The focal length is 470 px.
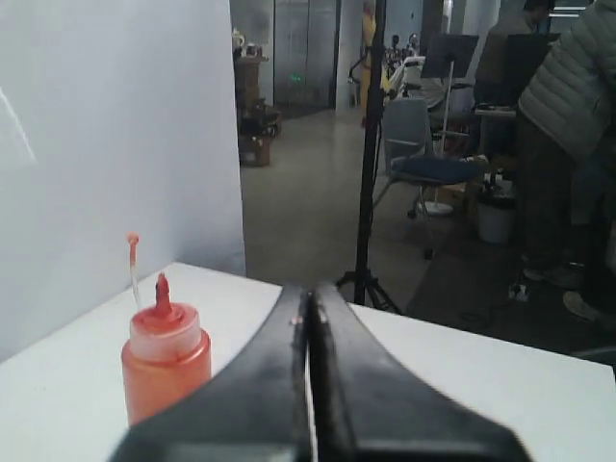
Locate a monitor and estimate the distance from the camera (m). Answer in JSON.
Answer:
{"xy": [451, 53], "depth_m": 3.857}

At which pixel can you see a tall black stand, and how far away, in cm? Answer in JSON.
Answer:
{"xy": [368, 144], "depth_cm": 150.7}

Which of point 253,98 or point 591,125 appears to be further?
point 253,98

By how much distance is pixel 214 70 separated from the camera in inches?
33.07

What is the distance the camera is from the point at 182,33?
75.8 centimetres

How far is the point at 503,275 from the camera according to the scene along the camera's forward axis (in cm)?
296.2

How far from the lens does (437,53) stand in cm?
379.2

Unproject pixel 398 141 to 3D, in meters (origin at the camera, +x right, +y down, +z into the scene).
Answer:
(0.651, -0.486, 3.347)

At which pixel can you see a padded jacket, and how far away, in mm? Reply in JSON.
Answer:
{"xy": [573, 96], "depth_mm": 2444}

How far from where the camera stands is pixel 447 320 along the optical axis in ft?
7.987

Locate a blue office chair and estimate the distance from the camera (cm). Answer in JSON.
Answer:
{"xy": [428, 172], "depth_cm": 320.8}

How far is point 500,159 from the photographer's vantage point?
406.4 centimetres

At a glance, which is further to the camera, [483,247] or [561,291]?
[483,247]

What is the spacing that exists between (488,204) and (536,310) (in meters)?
1.059

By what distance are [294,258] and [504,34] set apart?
2563mm

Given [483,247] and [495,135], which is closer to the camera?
[483,247]

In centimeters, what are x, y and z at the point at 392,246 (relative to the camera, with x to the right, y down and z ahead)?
(60.9, 26.4, 337.4)

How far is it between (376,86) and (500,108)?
9.962 ft

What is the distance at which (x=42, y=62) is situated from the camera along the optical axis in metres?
0.565

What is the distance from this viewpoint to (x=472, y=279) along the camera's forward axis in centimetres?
290.1

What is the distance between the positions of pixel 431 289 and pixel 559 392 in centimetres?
225.9
